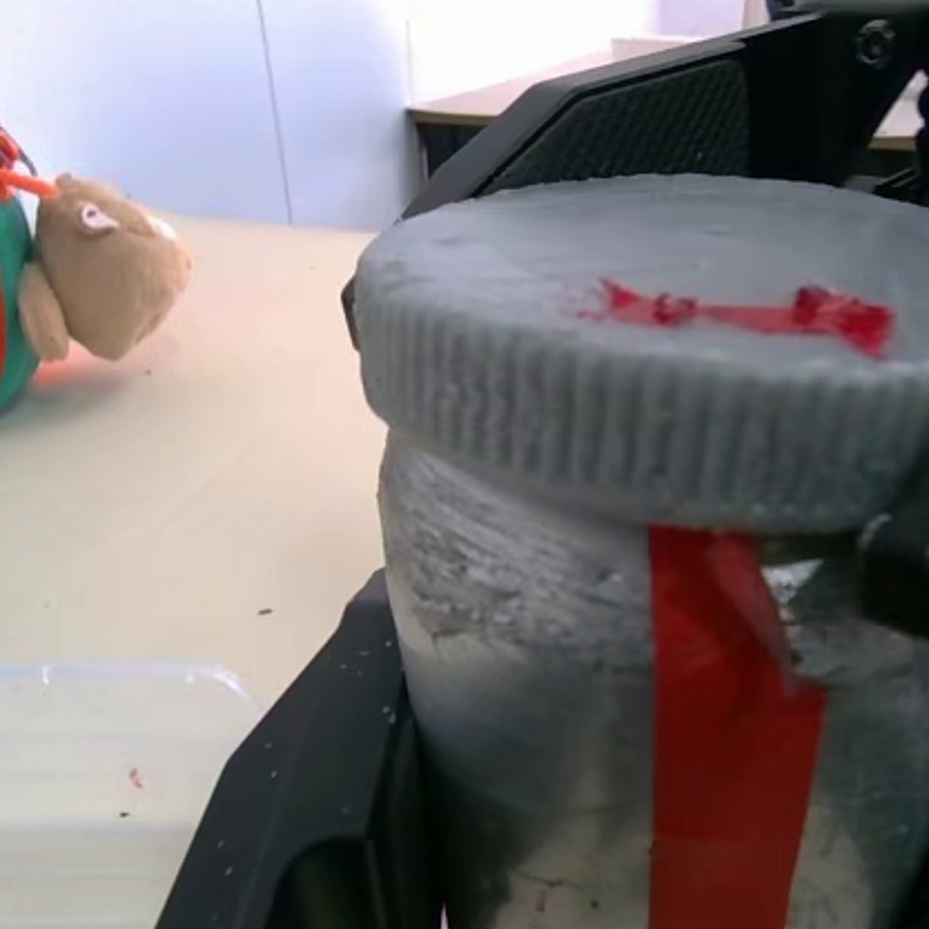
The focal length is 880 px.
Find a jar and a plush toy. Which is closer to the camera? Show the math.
Jar: pixel (676, 876), depth ≈ 6.0 cm
Plush toy: pixel (99, 266), depth ≈ 40.6 cm
Depths: 6.0 < 40.6
Answer: jar
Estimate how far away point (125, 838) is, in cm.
22.0
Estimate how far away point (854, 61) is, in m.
0.107
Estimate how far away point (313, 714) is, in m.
0.066
